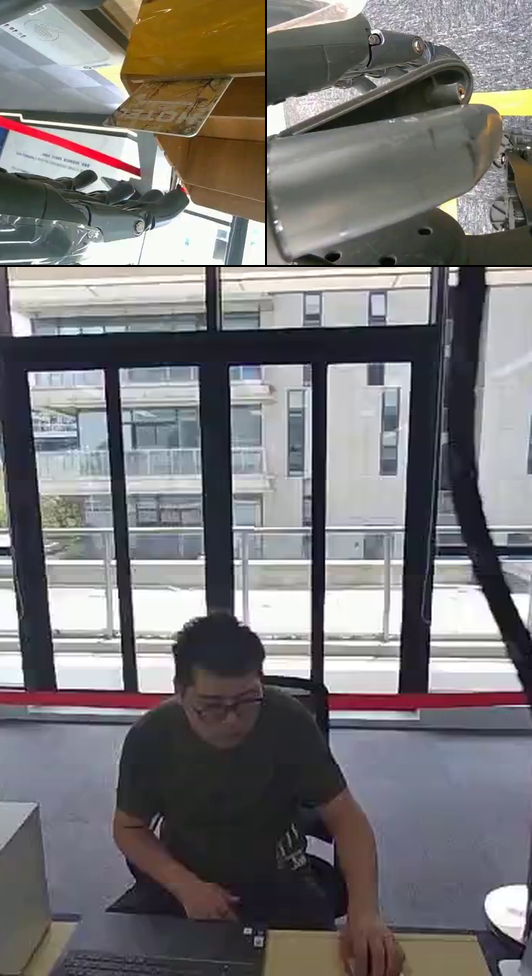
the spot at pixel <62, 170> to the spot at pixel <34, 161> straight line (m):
0.645
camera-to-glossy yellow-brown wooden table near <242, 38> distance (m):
0.119
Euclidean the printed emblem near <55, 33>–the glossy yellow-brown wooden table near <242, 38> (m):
0.144
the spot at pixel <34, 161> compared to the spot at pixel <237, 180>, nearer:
spot at pixel <237, 180>
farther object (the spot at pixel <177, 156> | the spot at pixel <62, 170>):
spot at pixel <62, 170>
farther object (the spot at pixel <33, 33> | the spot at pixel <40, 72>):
spot at pixel <40, 72>
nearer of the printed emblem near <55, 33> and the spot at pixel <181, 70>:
spot at pixel <181, 70>
